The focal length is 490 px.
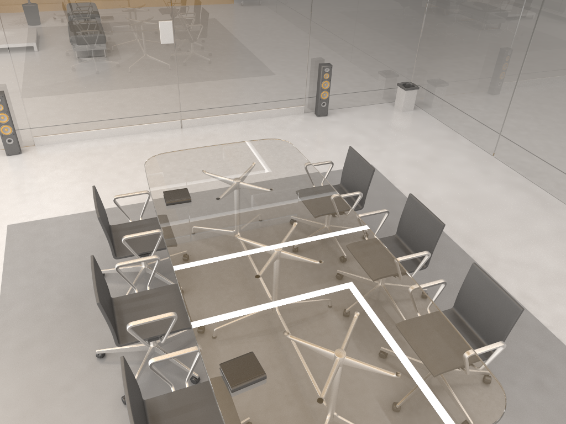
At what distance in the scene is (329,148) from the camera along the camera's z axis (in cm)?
598

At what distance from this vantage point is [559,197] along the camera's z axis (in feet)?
17.1

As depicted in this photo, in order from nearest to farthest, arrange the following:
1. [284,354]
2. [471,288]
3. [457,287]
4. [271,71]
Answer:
[284,354]
[471,288]
[457,287]
[271,71]

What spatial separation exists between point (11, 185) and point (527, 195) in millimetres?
5405

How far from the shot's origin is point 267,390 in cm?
232

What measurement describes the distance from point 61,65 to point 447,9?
15.5 feet

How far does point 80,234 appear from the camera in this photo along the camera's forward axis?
4388 mm

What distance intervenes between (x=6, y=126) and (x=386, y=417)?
16.4ft

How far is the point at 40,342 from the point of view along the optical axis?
3387mm

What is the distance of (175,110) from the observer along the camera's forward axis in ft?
20.0

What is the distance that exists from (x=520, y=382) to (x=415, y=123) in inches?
164

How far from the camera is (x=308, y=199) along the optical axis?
12.1 ft

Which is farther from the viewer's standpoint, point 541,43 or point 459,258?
point 541,43

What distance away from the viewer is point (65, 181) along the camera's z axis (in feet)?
16.7

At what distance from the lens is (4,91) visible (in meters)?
5.29

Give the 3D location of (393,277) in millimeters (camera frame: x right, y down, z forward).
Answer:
(682, 403, 3017)

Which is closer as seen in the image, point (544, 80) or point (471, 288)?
point (471, 288)

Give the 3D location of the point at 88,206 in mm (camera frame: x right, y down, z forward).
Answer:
(-1884, -51, 4753)

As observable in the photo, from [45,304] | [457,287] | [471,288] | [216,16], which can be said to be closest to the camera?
[471,288]

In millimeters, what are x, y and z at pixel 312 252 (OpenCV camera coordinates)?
(189, 260, 3185)

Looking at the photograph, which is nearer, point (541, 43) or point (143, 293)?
point (143, 293)

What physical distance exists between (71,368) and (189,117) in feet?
12.3

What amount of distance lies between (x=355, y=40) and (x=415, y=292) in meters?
4.53
